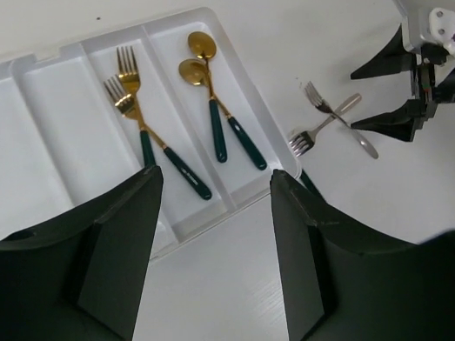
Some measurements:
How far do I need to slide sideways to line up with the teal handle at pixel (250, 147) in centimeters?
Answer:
3.4 cm right
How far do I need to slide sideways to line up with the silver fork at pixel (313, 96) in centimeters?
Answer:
13.7 cm right
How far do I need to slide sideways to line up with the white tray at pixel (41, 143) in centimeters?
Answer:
20.9 cm left
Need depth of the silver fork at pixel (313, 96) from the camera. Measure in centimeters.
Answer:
about 53.2 cm
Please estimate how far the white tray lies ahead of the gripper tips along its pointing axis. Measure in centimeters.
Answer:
about 15.8 cm
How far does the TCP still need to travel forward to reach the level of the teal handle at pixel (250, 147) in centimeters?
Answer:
about 19.8 cm
